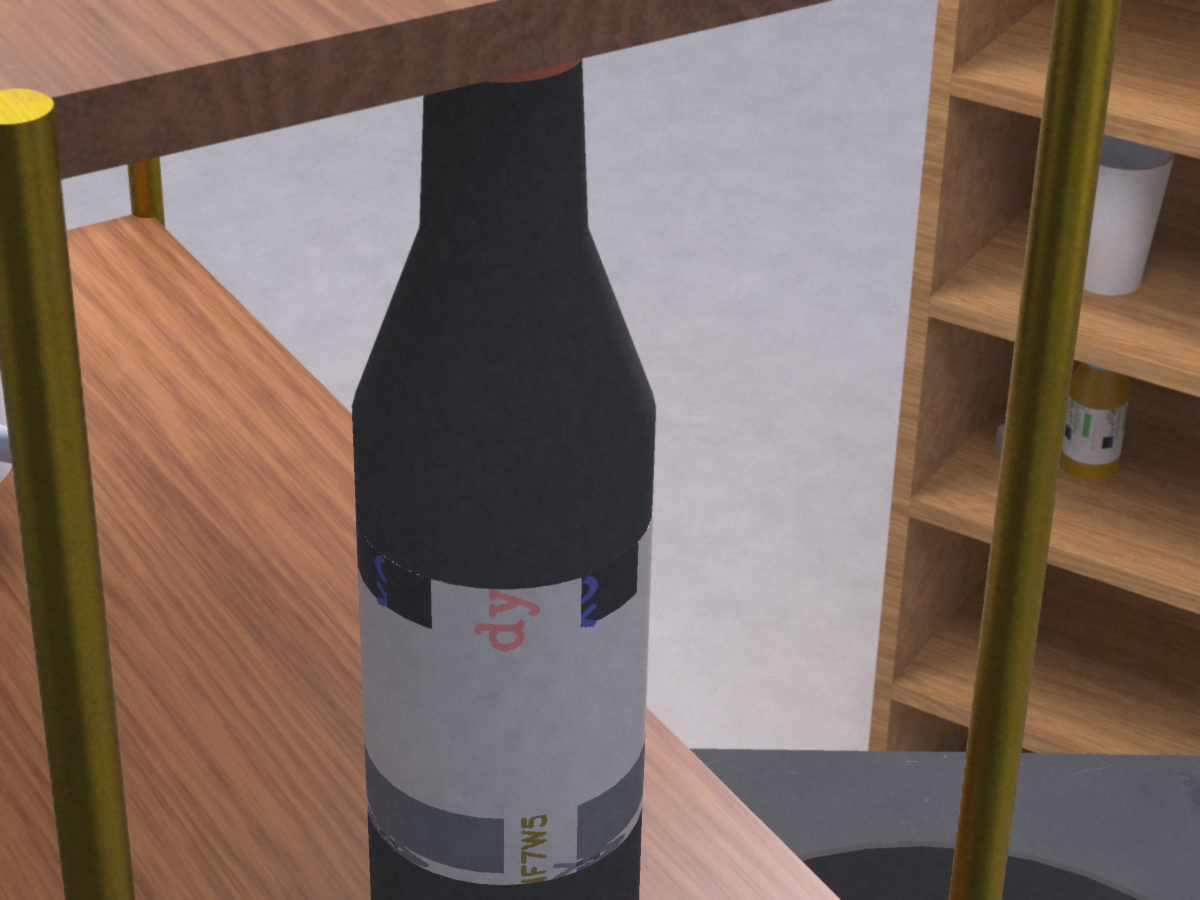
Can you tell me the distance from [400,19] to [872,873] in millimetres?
637

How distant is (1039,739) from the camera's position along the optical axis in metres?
2.008

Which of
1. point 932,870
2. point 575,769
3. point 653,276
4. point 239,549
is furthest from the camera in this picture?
point 653,276

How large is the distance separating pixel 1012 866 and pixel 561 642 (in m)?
0.483

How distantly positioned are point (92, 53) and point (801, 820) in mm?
723

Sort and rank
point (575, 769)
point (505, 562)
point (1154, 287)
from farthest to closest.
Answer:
point (1154, 287), point (575, 769), point (505, 562)

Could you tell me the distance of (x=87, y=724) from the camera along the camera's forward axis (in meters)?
0.390

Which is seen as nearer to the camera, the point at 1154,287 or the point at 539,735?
the point at 539,735

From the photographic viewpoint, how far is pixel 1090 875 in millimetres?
942

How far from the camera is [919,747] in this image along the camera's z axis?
2.173 m

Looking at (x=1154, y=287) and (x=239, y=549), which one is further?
(x=1154, y=287)

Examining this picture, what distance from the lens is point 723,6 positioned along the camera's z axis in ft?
1.302

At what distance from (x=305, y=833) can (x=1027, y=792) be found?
0.504 m

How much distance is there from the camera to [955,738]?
2255 mm

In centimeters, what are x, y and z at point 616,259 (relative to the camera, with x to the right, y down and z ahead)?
(1.9, -22.5, 306.0)

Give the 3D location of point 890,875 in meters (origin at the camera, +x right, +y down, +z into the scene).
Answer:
(0.107, 0.156, 0.953)

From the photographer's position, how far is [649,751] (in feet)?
2.099

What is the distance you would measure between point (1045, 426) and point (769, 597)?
79.35 inches

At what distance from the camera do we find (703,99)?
3.445 metres

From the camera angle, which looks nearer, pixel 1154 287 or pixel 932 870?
pixel 932 870

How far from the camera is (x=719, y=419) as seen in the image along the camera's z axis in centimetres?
276.0

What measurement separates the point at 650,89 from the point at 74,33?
3.140 meters

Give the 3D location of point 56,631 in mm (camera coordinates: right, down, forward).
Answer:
(-80, 27, 380)
